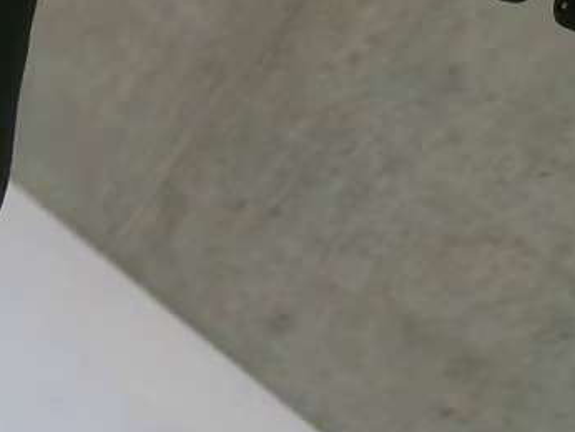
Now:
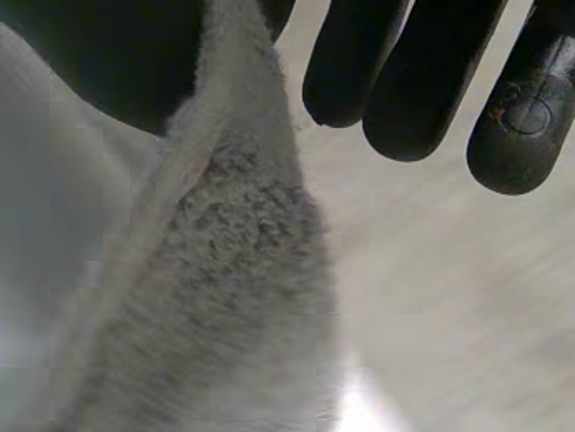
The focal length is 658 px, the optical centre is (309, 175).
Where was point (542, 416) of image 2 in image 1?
[466, 420]
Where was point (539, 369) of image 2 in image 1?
[455, 384]
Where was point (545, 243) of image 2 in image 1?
[435, 286]
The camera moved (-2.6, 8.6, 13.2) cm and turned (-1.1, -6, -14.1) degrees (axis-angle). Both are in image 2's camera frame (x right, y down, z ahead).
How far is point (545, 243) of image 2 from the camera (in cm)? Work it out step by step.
Match in image 1: (435, 286)
Lens distortion: small
Corrected for the turn = (435, 286) rotated by (1.1, 6, 14.1) degrees = (477, 312)
Parallax in y = 312 − 243 = 69 px
Pixels from centre = 312 − 175 = 137 px
Depth = (focal length × move down − pixels from centre × move ahead) ÷ parallax = (658 × 8.6 − 137 × 13.2) ÷ 69 = (5658.8 − 1808.4) ÷ 69 = 3850.4 ÷ 69 = 55.8 cm
